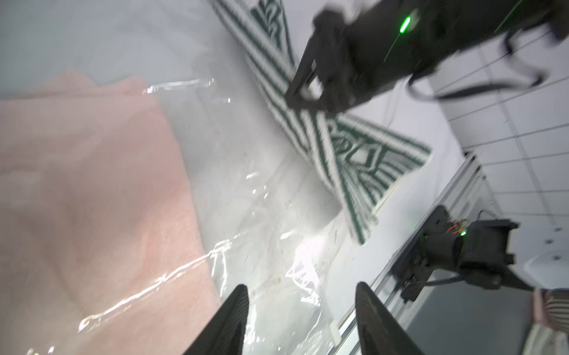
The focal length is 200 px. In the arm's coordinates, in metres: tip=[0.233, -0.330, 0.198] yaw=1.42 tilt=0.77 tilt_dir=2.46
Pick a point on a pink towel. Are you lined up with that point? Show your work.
Pink towel: pixel (92, 199)
Spot straight below the gripper: (231, 243)
Gap right in the picture ≈ -0.140 m
Gap up in the picture ≈ 0.049 m
Picture right, in the arm's axes = (cos(yaw), sin(yaw)) = (cos(1.42), sin(1.42)) = (0.150, 0.989)
Picture up, in the arm's axes = (-sin(yaw), cos(yaw)) = (-0.989, 0.150)
Move = gap right × picture right + gap up × picture up = -0.140 × (0.150, 0.989) + 0.049 × (-0.989, 0.150) = (-0.069, -0.131) m
Target = tip + move = (0.233, -0.330) + (-0.069, -0.131) = (0.164, -0.461) m
Length of the move = √((-0.069)² + (-0.131)²) = 0.148 m
Lined up (within 0.02 m)? 0.148 ≥ 0.02, so no
